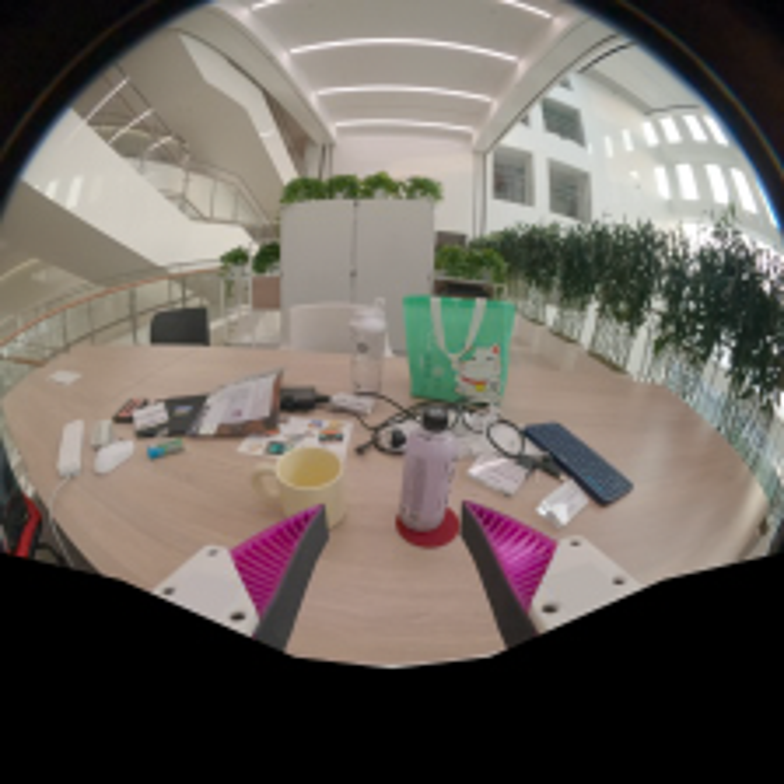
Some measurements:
If a crop box centered on the yellow cup were slid until it was centered on the pale purple plastic bottle at (x=432, y=449), would it slide right or left?
Answer: Right
In a horizontally flipped copy of this photo, is the yellow cup to the left or right of the pale purple plastic bottle at (x=432, y=449)?
Answer: Right
